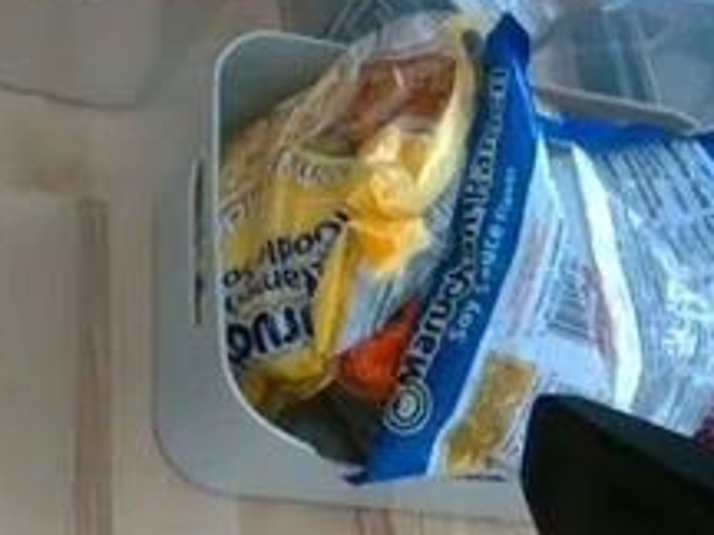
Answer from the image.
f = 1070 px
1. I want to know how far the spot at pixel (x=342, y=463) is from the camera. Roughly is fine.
32 cm.
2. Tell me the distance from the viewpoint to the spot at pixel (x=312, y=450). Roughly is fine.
31 cm.
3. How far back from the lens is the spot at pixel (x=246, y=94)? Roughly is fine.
36 cm.
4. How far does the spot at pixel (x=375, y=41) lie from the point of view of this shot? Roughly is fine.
34 cm.
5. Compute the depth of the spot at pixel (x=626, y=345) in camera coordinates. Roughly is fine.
32 cm.
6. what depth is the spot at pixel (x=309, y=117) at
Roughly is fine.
34 cm.
